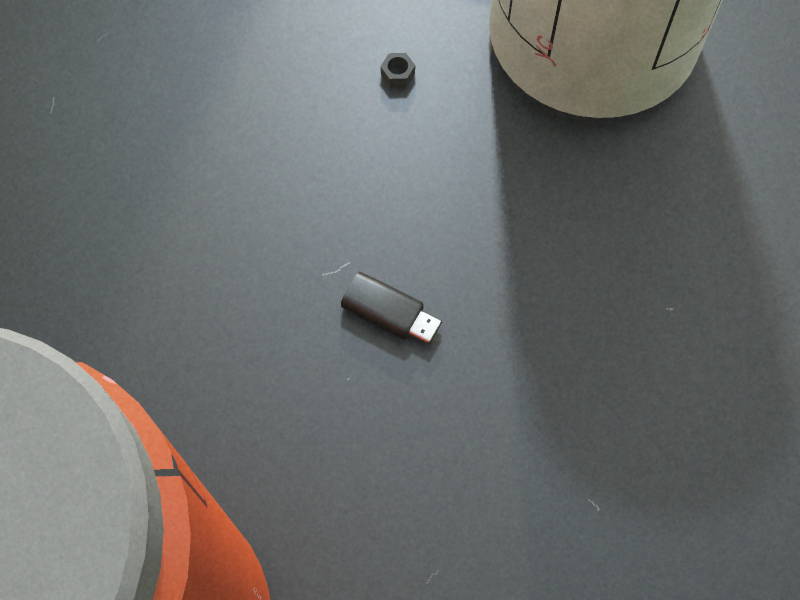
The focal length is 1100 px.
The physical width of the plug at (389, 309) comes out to 0.5 inches.
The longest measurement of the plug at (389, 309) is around 1.1 inches.
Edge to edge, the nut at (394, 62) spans 0.4 inches.
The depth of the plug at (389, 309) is 12.4 inches.
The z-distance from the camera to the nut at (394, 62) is 13.9 inches.
